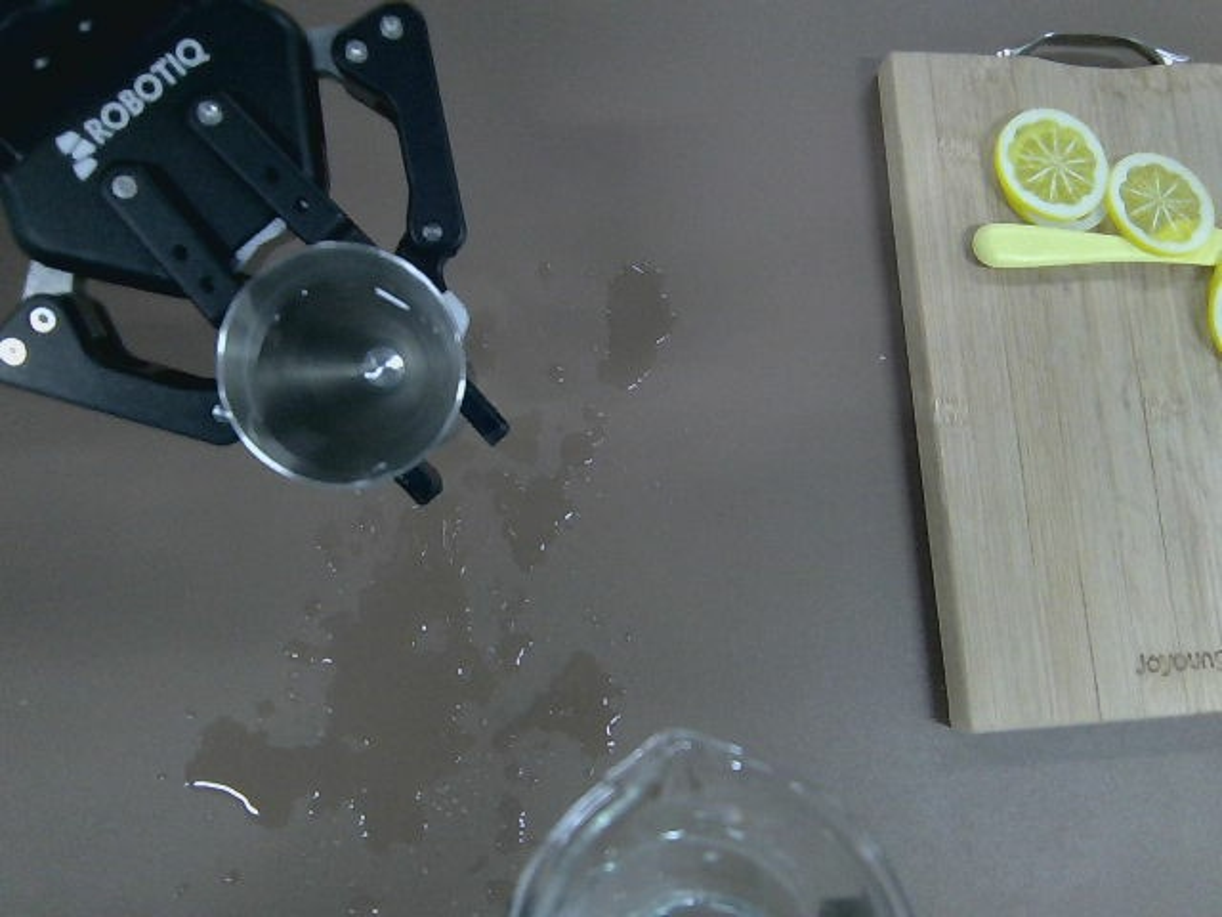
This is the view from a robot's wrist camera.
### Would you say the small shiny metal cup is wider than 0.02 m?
yes

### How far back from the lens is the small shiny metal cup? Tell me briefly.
From the viewpoint of this photo, the small shiny metal cup is 0.182 m away.

